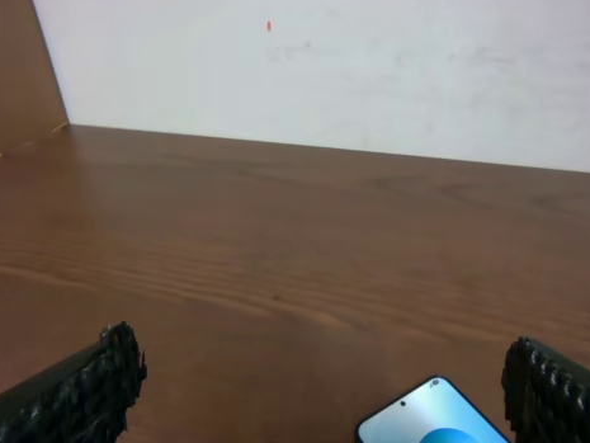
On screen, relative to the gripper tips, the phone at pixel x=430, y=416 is lower.
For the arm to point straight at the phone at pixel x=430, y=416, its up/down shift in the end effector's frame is 0.148 metres down.
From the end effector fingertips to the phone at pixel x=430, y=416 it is 0.190 metres.
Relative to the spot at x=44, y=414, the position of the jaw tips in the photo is higher.
